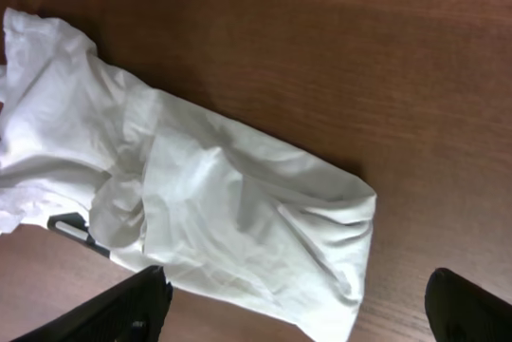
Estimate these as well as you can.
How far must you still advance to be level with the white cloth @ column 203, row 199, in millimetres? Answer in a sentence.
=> In the pointing direction, the distance still to close between the jaws and the white cloth @ column 203, row 199 is 153mm.
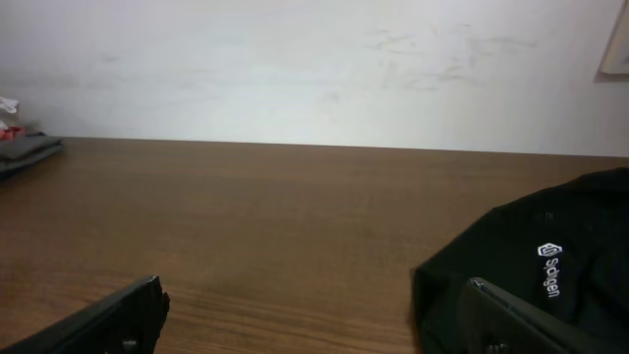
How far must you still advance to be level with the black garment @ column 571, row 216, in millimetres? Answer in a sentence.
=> In the pointing direction, the distance still to close between the jaws and the black garment @ column 571, row 216 is 249mm.
